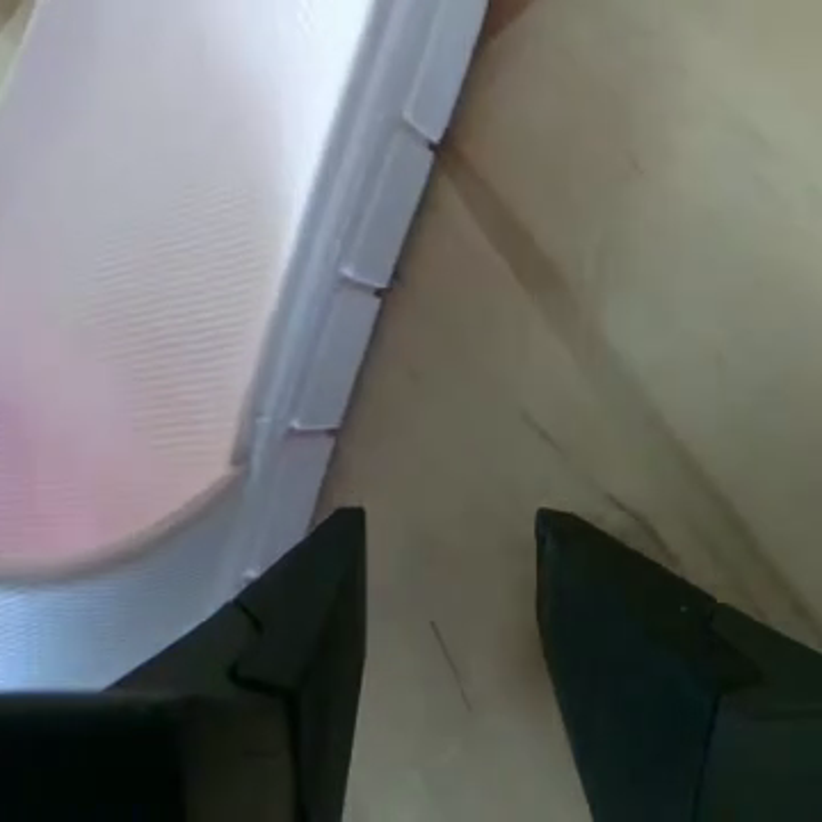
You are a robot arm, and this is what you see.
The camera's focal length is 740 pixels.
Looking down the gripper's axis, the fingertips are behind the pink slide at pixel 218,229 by 2 in.
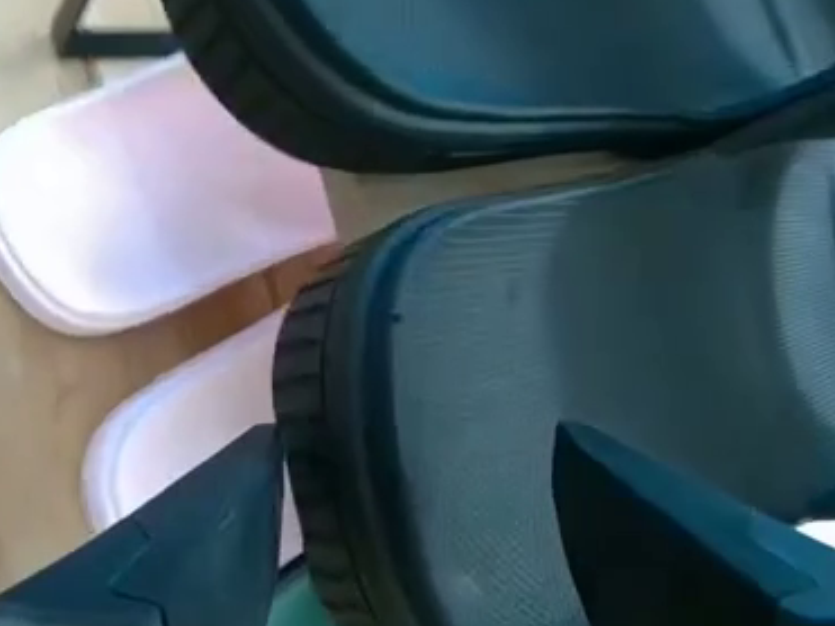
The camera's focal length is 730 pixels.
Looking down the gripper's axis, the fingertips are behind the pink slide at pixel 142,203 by 6 in.
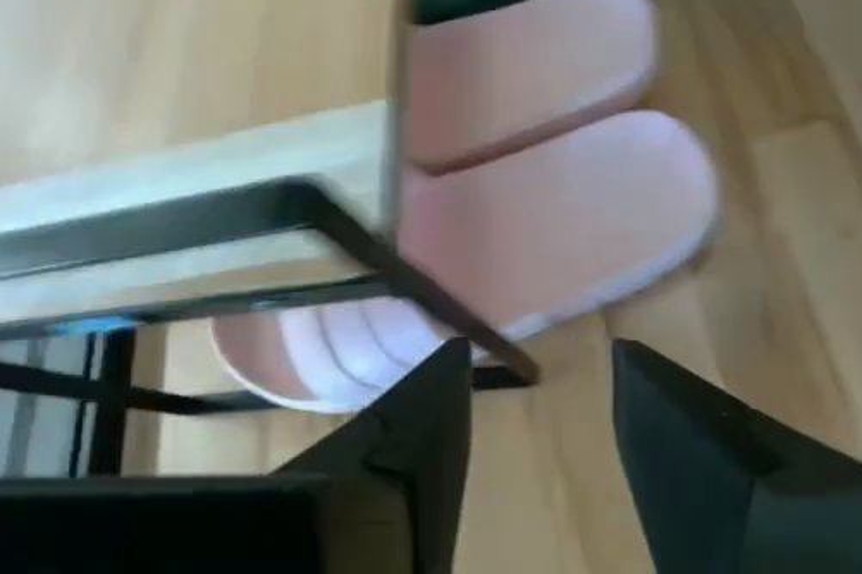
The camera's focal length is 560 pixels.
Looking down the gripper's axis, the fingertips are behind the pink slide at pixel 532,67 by 8 in.
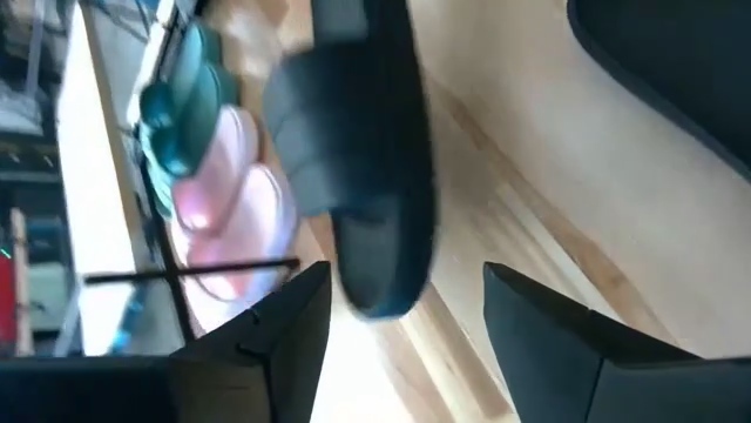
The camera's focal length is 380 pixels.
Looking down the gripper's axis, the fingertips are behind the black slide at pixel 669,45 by 4 in.
